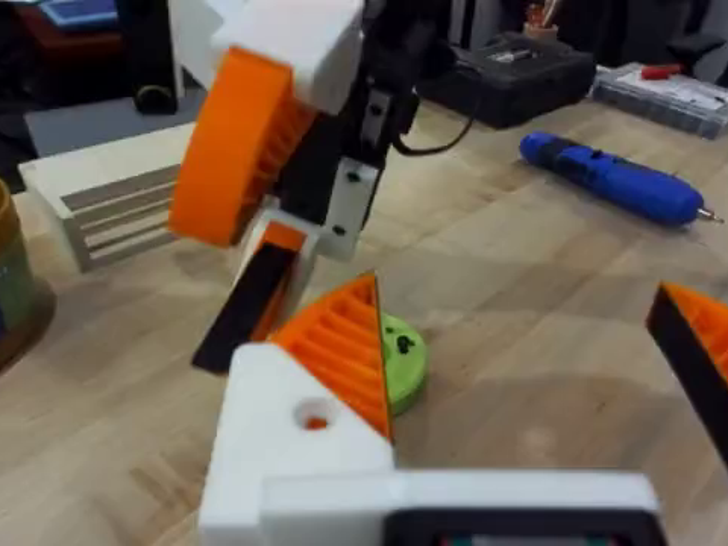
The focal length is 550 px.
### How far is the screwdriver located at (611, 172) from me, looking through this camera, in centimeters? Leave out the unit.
55.9

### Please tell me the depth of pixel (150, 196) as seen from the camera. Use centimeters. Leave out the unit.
49.7

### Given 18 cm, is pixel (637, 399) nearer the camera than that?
no

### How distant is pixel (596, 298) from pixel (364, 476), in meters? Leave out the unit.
0.399

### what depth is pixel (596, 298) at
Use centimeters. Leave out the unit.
45.2

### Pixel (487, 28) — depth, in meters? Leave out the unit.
2.609

